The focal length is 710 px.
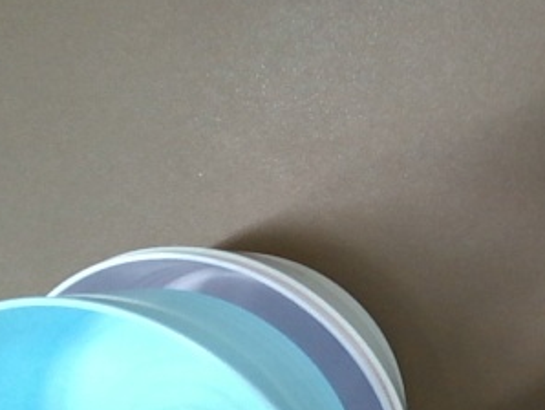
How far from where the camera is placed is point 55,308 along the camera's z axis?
0.599ft

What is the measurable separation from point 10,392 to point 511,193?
146 millimetres

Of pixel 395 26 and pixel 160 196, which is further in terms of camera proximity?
pixel 160 196

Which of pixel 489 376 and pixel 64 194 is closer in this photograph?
pixel 489 376

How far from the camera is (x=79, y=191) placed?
0.254 m

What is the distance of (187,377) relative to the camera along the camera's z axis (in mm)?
190

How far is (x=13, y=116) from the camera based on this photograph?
259 mm

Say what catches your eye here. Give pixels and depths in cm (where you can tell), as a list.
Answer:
- pink bowl (353, 390)
- white bowl (361, 328): 21.0 cm

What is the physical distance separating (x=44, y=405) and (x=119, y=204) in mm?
75

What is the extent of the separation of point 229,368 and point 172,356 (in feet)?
0.176

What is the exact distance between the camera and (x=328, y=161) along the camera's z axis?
0.221 meters

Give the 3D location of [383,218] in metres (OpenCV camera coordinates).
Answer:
(0.034, 0.004, 0.217)

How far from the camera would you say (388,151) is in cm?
21.4

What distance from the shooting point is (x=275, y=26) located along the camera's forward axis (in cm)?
22.2

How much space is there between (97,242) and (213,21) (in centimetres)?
8.4

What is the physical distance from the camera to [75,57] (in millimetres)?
248

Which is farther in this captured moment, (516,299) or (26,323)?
(516,299)

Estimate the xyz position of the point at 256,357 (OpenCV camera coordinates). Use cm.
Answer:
(-0.3, 3.3, 15.1)
